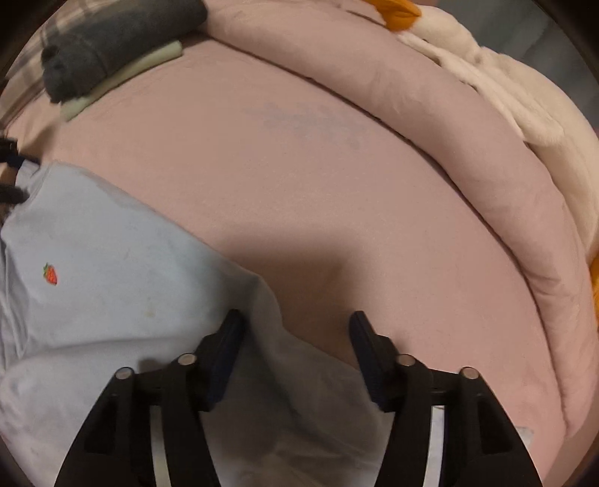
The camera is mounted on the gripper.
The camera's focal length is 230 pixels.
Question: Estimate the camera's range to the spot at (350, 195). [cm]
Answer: around 15.3 centimeters

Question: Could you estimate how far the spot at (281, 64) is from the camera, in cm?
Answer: around 18.5 centimeters

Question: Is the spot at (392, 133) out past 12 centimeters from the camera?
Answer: yes

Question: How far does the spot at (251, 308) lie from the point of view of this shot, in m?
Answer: around 0.113 meters

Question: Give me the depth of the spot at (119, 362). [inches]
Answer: around 3.4 inches

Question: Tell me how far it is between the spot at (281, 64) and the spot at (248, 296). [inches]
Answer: around 9.3 inches

